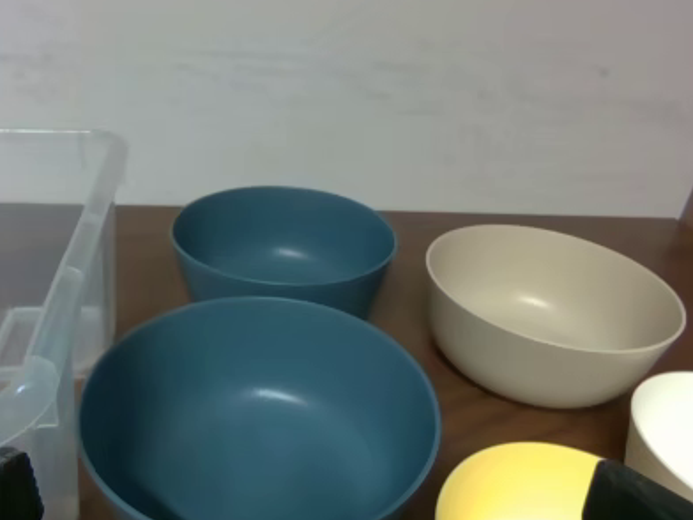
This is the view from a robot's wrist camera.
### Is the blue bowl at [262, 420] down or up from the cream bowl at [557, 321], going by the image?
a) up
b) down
b)

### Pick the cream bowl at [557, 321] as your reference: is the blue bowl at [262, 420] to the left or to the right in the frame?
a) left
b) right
a)

